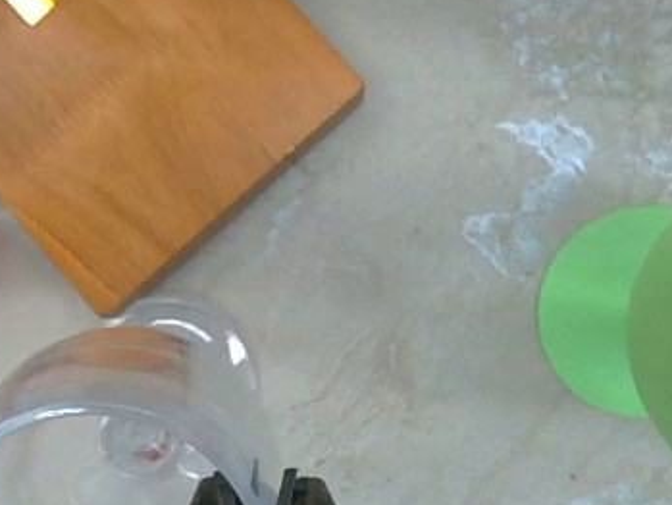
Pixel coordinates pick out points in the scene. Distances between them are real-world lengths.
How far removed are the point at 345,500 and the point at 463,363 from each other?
66mm

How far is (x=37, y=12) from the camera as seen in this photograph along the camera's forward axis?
29.2 cm

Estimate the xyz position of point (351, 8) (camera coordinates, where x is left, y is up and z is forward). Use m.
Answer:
(-0.005, 0.086, 0.308)

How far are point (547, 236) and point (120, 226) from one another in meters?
0.15

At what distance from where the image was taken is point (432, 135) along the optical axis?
1.002ft

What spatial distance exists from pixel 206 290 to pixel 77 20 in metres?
0.10

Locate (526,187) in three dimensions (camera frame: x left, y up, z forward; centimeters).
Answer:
(-6.7, 2.2, 30.3)

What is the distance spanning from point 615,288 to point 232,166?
0.452 feet

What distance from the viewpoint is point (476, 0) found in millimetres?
307

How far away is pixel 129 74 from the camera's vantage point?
29.1 centimetres

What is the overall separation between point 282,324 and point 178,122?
0.08 m

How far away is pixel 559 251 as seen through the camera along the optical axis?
301 mm

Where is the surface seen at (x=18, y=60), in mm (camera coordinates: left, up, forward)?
(112, 67, 292)

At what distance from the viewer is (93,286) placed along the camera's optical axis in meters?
0.29

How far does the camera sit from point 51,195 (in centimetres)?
28.9

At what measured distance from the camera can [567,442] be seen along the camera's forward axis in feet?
0.98

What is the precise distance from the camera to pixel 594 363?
0.29 m

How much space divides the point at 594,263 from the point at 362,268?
0.08 metres
